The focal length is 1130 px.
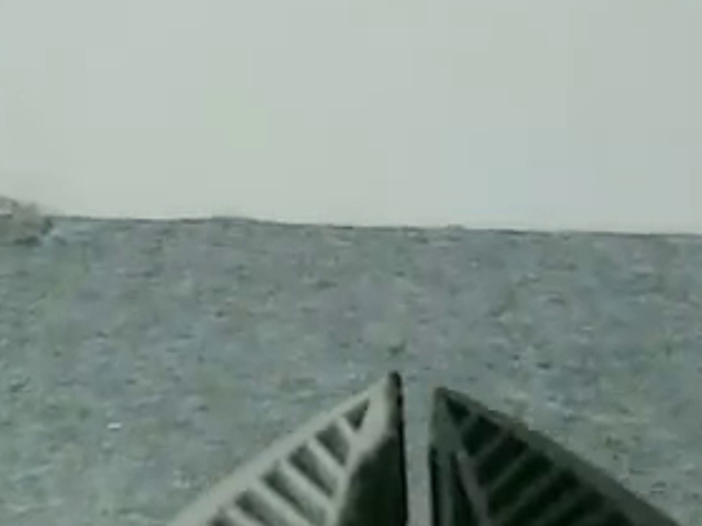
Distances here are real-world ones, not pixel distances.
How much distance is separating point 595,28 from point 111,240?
0.802ft

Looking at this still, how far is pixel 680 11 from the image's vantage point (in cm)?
49.2

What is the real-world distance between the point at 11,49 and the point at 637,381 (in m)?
0.33

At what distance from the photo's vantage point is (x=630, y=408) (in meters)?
0.43

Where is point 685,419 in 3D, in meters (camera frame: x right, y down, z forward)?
(0.128, 0.061, 0.428)

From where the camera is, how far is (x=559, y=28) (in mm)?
506

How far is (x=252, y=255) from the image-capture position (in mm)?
540

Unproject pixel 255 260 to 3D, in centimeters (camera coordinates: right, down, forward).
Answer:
(-4.3, -0.1, 53.6)

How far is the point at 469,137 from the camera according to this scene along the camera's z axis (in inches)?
21.51

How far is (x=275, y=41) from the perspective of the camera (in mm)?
533

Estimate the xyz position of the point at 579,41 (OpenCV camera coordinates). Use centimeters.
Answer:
(10.4, -10.2, 50.8)

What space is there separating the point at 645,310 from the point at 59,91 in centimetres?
29.6

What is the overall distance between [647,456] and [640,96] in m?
0.19

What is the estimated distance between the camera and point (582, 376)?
17.79 inches

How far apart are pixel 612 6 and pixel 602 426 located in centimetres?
19.2

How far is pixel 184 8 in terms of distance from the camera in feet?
1.74

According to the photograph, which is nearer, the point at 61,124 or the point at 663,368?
the point at 663,368

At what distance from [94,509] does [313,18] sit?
23.3cm

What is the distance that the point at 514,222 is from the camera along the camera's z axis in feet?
1.88
